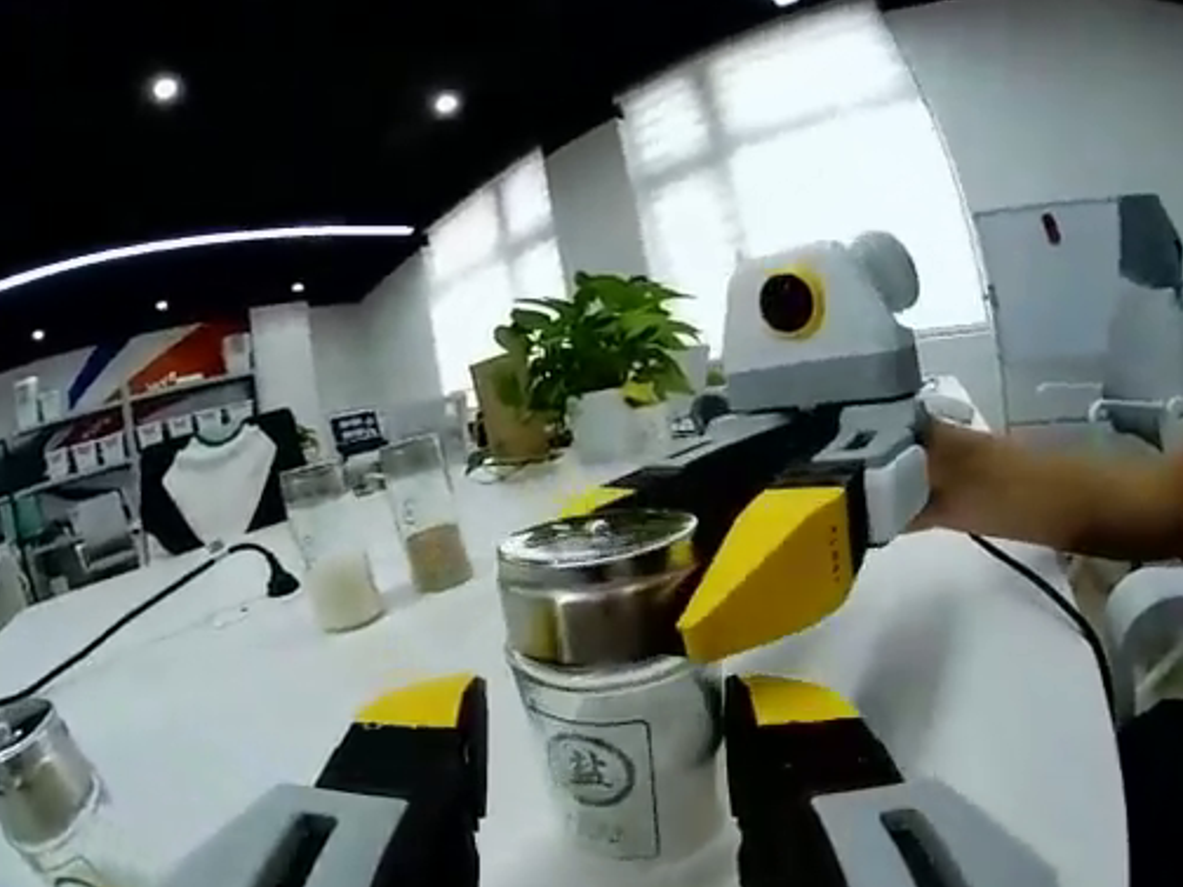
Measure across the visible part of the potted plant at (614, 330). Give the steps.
Real span ≈ 32.6 cm
Endpoints: (549, 418), (652, 280)
Apparent span = √((652 - 549)² + (418 - 280)²) = 172 px
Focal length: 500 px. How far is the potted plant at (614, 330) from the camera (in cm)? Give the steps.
Distance from the camera = focal length · real span / apparent span = 500 · 32.6 / 172 = 94.8 cm
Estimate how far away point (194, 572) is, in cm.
33.3
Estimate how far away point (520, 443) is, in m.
1.080
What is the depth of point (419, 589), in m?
0.380
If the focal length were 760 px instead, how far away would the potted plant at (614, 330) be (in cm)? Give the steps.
Distance from the camera = focal length · real span / apparent span = 760 · 32.6 / 172 = 144.0 cm
